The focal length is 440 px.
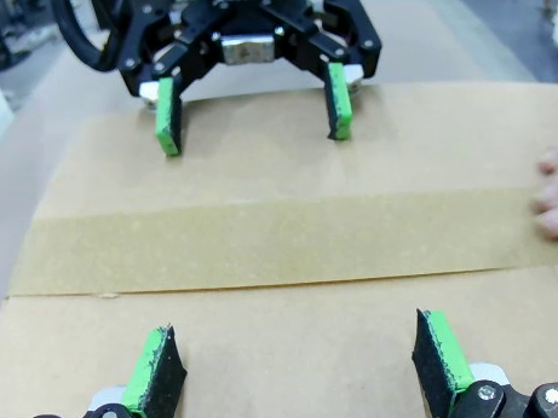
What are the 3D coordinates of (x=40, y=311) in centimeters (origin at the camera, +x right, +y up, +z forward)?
(-10.1, -4.2, 16.5)

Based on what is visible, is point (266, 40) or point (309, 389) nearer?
point (309, 389)

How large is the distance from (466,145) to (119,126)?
0.646ft

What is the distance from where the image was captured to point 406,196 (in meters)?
0.191

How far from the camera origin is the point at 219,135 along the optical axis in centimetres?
23.3

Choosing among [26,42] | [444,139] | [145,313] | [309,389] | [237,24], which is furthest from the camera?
[26,42]

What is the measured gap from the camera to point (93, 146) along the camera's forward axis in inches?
9.45

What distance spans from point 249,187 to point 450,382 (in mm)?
129

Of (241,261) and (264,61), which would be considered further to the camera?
(264,61)

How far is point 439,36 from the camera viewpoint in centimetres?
55.0

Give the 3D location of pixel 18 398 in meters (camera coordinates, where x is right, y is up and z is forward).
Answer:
(-0.099, -0.071, 0.136)

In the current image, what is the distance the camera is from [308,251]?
175mm

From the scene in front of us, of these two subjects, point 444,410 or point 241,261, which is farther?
point 241,261

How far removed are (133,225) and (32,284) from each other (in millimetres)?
55

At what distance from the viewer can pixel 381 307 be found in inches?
6.10

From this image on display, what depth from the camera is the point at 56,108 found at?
509mm

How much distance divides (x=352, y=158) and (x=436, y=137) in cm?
4.8

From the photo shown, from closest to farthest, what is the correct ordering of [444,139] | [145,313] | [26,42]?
[145,313] → [444,139] → [26,42]

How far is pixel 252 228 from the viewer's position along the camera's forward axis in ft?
0.609

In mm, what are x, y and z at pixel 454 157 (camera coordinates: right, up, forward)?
(87, 26, 206)

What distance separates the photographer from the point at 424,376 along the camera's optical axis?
123mm

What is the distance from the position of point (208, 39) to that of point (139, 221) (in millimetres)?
121

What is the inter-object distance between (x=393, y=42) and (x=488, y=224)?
1.418ft
